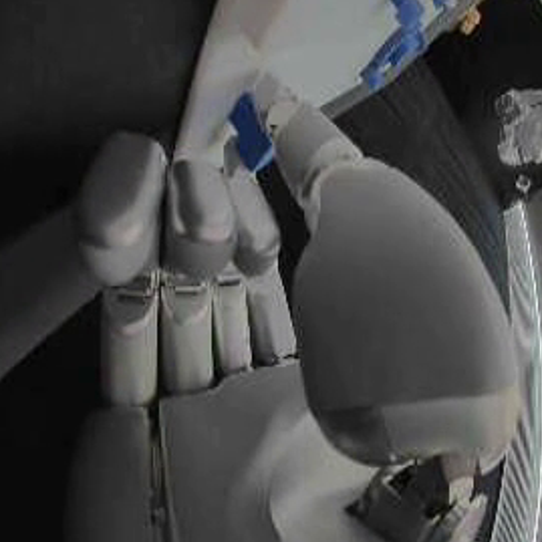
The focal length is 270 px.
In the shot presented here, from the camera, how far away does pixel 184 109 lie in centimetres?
10.0

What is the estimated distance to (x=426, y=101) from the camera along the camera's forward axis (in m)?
1.628

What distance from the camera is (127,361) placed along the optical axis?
84mm

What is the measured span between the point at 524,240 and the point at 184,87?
2.791 metres

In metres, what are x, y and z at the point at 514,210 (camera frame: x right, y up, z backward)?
(2.462, 0.375, -2.027)

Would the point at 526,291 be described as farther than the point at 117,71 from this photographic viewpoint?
Yes

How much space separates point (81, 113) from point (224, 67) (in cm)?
5.1

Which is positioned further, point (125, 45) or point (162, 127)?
point (162, 127)

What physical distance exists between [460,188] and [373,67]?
1813 millimetres

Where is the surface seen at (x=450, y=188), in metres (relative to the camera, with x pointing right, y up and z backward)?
(1.150, 0.387, -1.463)

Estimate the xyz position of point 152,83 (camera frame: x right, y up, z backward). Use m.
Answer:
(-0.039, 0.046, -0.073)

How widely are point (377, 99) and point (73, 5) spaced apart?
1.483 metres

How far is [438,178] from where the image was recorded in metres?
1.390

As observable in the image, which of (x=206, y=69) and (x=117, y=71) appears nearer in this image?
(x=117, y=71)

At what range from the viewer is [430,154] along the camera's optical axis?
4.647 ft

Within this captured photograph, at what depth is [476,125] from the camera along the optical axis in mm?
2048

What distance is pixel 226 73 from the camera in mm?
90

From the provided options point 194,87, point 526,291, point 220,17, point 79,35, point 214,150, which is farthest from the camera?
point 526,291

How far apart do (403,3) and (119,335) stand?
0.498 feet

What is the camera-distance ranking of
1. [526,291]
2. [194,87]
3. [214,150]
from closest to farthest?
[194,87] → [214,150] → [526,291]

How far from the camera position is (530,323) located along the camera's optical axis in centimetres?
132.0

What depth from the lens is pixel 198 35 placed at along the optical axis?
2.70 inches
